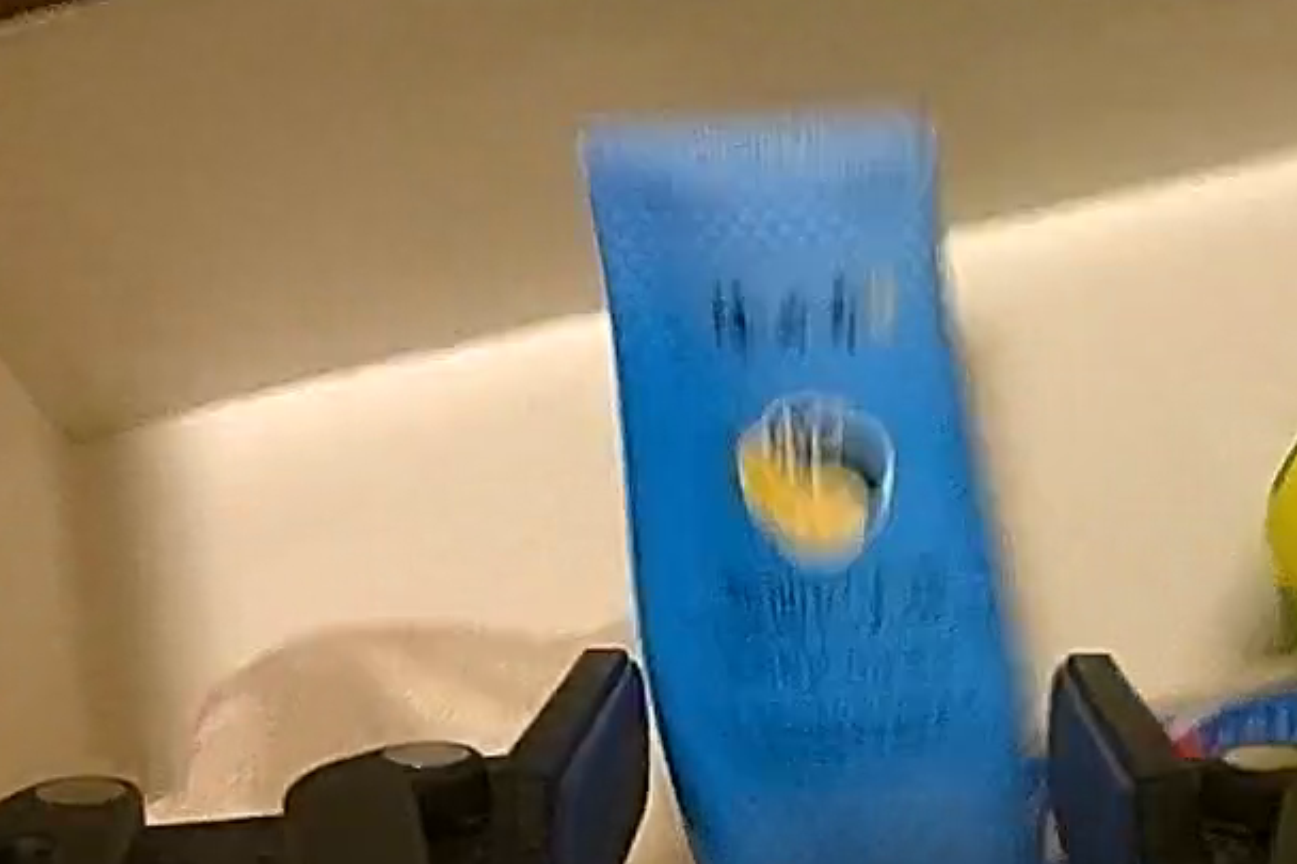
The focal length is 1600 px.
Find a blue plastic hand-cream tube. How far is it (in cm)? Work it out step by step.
Position in the image: (820, 609)
Edge pixels: (638, 613), (993, 565)
Size in the image = √((993 - 638)² + (613 - 565)²) = 358 px
Physical size ≈ 3.7 cm
Distance from the camera = focal length · physical size / size in the image = 1600 · 3.7 / 358 = 16.5 cm
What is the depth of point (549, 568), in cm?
26.0
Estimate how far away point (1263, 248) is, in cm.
30.0
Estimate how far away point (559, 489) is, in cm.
26.7
